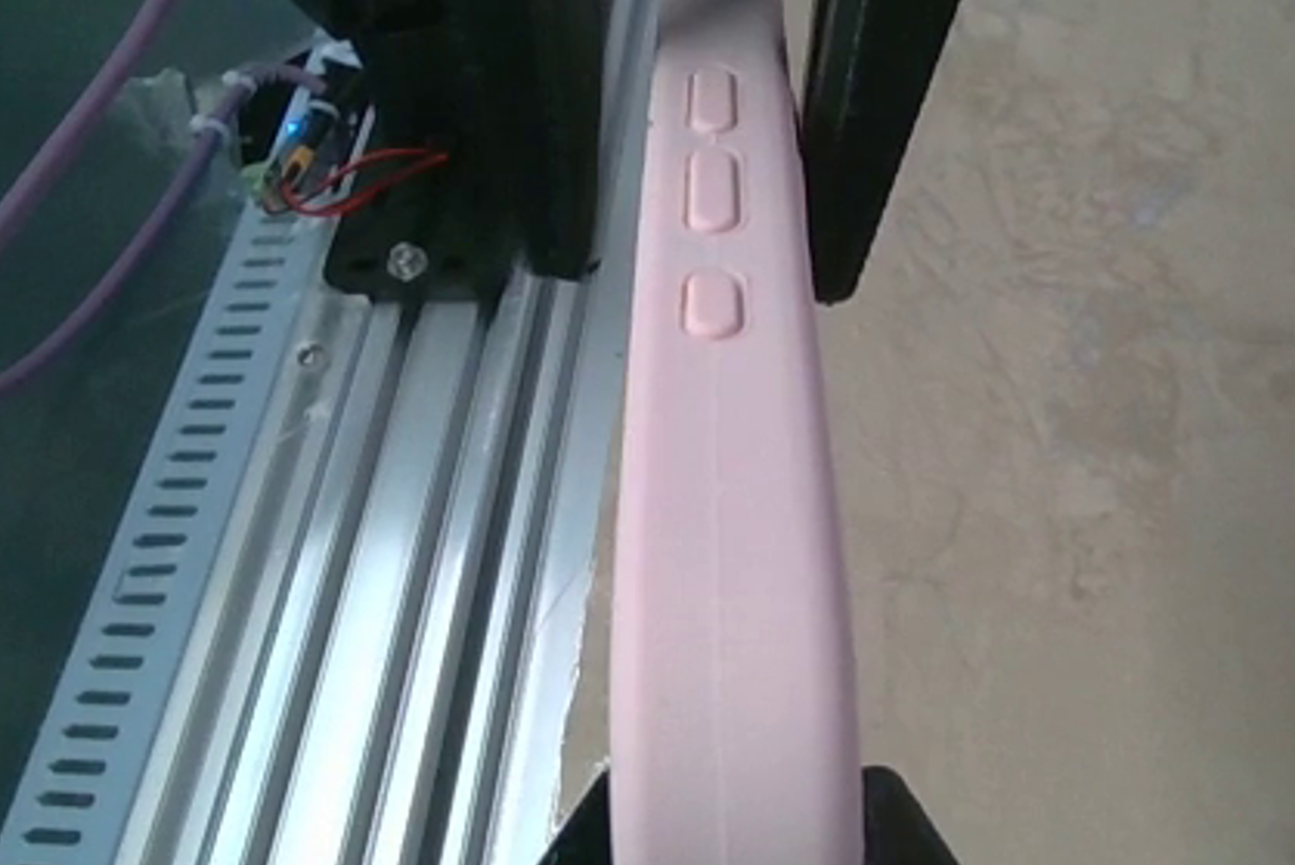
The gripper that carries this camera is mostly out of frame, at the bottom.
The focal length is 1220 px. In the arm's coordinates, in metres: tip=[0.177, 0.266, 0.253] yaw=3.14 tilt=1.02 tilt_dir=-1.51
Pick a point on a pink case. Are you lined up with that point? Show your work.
Pink case: at (735, 779)
Where the gripper would land, going straight down: (755, 837)
Offset right in the image ~ 0.004 m
Offset up in the image ~ -0.009 m (measured parallel to the ground, though from here the point appears above the landing spot)
Image right, in the arm's axes = (cos(yaw), sin(yaw)) = (cos(3.14), sin(3.14)) = (-1.000, 0.002)
Image up, in the arm's axes = (-sin(yaw), cos(yaw)) = (-0.002, -1.000)
Move = offset right * image right + offset up * image up = 0.004 * (-1.000, 0.002) + (-0.009) * (-0.002, -1.000) = (-0.004, 0.009) m
Target = tip + move = (0.177, 0.266) + (-0.004, 0.009) = (0.173, 0.275) m
Length of the move = sqrt((-0.004)**2 + 0.009**2) = 0.010 m
Lined up (within 0.02 m)? 0.010 < 0.02, so yes
